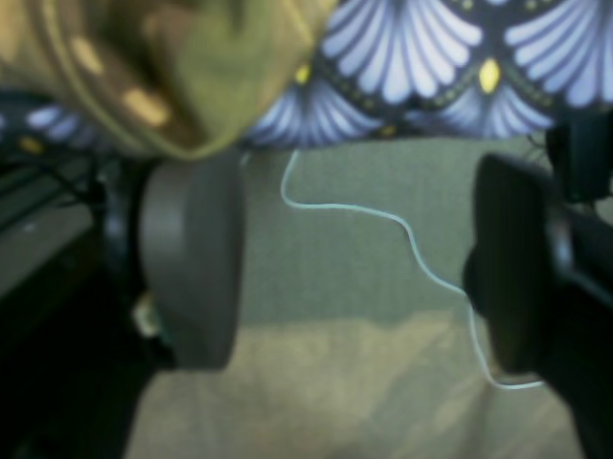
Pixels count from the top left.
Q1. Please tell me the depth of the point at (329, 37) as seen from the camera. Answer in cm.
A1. 10.1cm.

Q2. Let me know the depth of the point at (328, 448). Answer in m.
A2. 1.073m.

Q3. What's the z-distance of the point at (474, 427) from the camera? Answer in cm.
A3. 105.2cm.

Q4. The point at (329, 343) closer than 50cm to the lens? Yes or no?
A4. No.

